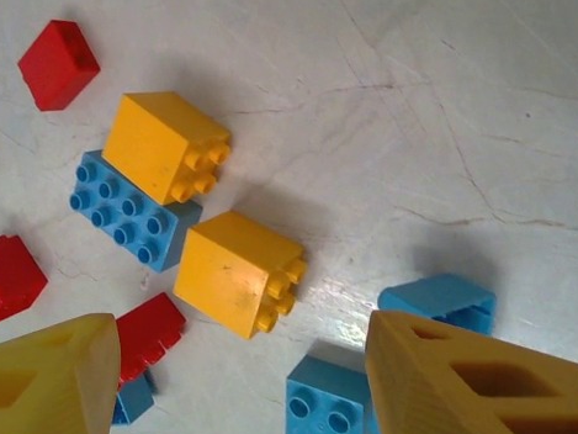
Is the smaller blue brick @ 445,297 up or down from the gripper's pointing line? Shift down.
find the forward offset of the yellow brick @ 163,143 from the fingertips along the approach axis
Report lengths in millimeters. Close to 108mm.
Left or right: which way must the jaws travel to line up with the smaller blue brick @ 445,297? Right!
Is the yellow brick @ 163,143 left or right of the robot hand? From what I can see, left.
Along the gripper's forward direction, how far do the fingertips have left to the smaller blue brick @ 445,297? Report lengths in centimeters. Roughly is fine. The smaller blue brick @ 445,297 is 5cm ahead.
